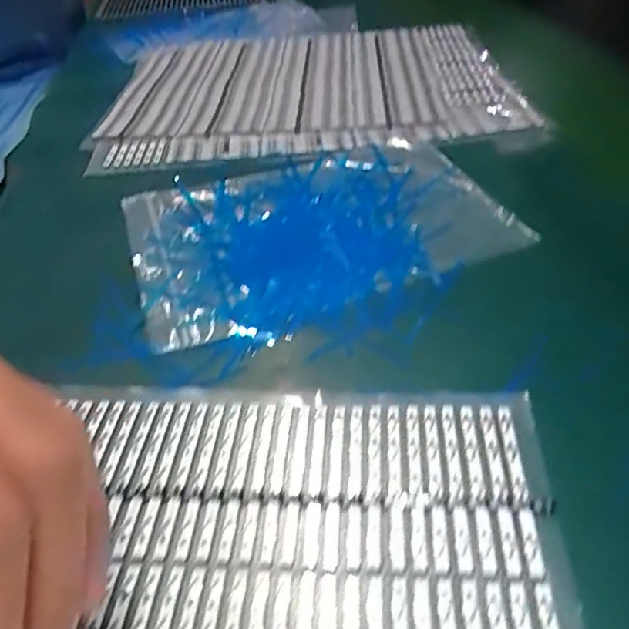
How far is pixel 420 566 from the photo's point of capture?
16.6 cm

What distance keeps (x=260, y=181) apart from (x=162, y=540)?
0.220 metres

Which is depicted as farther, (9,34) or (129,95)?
(9,34)

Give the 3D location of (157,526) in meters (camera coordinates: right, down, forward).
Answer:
(-0.050, 0.068, 0.182)

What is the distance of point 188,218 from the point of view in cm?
32.1

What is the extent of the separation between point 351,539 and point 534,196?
27.1cm

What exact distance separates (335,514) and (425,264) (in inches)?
5.24

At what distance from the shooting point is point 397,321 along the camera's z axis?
0.853 ft

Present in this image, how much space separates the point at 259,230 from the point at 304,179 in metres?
0.059

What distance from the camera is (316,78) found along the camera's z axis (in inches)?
18.30

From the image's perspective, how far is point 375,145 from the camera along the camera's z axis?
0.372 metres

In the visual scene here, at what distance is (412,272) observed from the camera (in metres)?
0.267

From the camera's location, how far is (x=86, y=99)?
1.547ft

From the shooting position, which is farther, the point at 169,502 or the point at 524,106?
the point at 524,106

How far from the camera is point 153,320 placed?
0.257m

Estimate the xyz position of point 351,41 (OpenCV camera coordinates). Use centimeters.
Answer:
(3.5, -25.5, 53.3)

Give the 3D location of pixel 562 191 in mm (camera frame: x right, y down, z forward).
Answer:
(155, -77, 356)

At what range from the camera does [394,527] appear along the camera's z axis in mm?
176

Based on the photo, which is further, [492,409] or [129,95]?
[129,95]

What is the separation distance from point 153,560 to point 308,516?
1.93 inches

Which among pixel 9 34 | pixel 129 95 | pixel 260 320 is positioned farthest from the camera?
pixel 9 34

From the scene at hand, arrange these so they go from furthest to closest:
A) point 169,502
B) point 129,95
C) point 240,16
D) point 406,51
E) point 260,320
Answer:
point 240,16 → point 406,51 → point 129,95 → point 260,320 → point 169,502

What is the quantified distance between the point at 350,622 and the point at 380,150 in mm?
284
